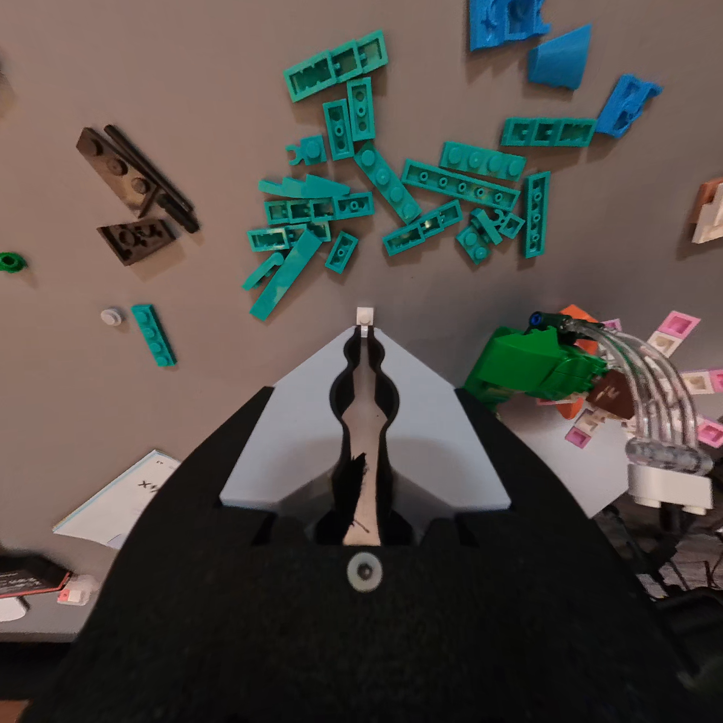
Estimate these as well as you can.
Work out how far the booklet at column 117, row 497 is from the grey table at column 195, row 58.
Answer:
9.9 inches.
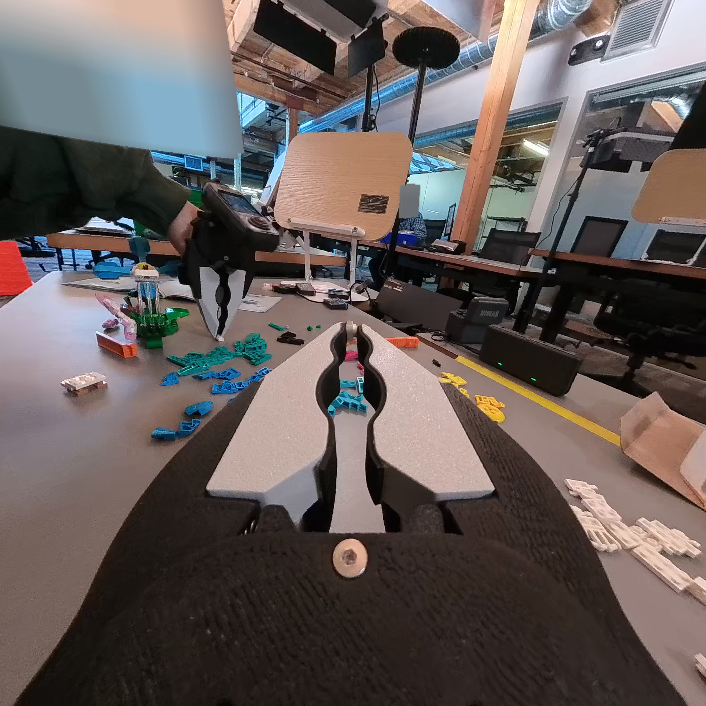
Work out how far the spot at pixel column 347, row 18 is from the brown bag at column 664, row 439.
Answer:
42.3 inches.
